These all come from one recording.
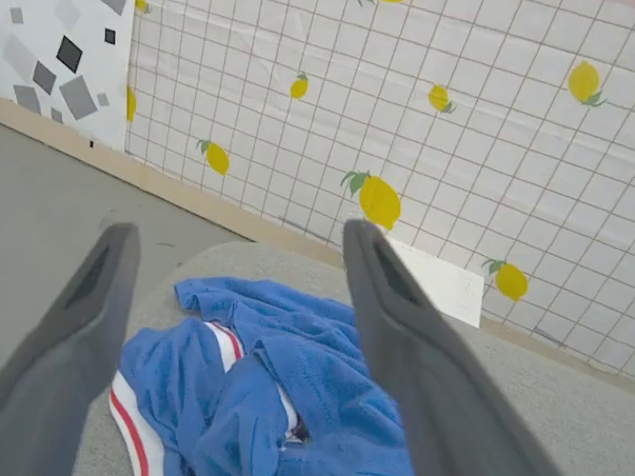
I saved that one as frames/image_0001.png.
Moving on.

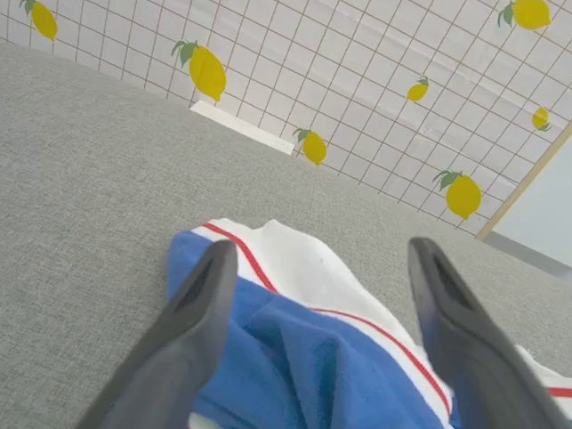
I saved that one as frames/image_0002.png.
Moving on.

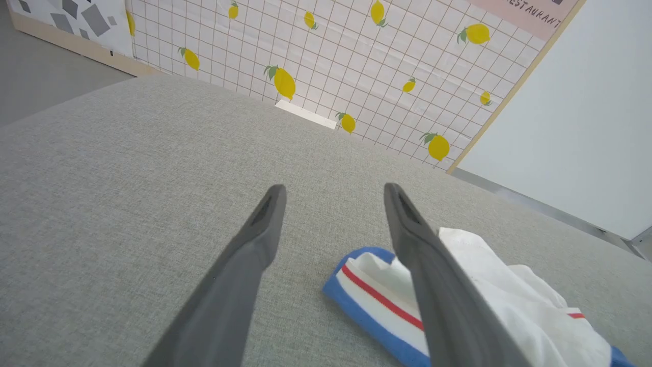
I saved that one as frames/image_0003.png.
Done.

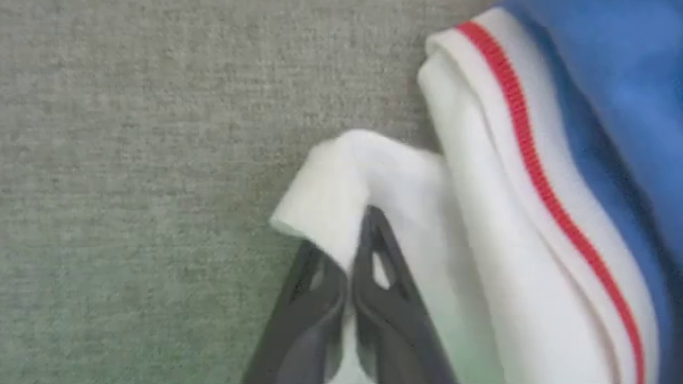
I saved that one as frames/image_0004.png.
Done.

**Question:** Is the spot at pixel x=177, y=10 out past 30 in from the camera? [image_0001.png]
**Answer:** yes

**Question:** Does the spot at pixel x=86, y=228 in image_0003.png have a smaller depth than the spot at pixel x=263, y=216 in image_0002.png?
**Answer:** yes

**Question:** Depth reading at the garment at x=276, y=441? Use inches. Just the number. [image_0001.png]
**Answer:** 8.9

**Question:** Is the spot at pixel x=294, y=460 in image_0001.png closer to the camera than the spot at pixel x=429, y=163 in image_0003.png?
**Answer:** yes

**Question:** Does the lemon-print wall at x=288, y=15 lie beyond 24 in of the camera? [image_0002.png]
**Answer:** yes

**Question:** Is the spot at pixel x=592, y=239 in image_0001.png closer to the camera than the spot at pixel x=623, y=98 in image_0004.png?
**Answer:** no

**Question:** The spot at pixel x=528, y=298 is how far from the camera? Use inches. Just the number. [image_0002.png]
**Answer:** 14.1

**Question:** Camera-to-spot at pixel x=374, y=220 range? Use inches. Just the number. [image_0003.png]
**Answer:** 9.9

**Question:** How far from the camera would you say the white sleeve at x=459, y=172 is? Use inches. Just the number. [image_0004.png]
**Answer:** 3.9

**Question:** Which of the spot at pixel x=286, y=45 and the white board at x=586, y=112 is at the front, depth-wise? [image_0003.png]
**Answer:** spot at pixel x=286, y=45

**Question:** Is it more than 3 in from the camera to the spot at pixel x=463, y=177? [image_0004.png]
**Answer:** yes

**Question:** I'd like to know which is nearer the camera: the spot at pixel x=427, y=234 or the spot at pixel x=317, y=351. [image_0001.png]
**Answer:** spot at pixel x=317, y=351

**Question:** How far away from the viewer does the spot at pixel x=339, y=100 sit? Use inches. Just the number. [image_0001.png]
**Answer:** 36.0

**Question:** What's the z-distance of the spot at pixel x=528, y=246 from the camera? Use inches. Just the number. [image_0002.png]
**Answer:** 45.3

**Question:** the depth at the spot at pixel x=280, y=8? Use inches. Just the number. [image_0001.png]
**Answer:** 34.1

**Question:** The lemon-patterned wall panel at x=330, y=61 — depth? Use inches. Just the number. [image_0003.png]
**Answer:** 30.9

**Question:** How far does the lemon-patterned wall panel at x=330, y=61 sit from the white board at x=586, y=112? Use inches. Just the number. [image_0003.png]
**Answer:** 38.9

